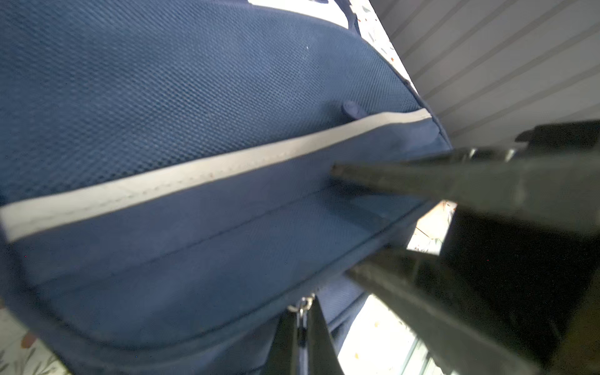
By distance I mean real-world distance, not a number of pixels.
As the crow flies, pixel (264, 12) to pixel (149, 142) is 0.099 m.
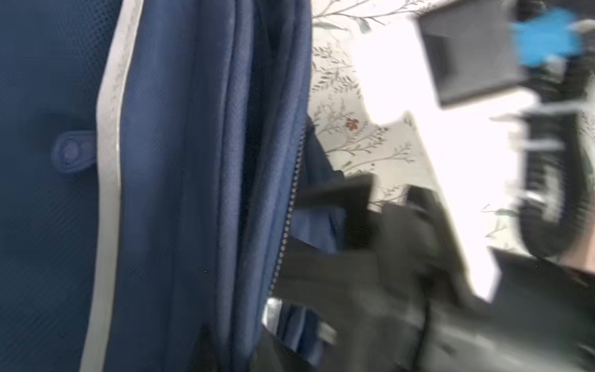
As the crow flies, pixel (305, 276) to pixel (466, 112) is 0.074 m.
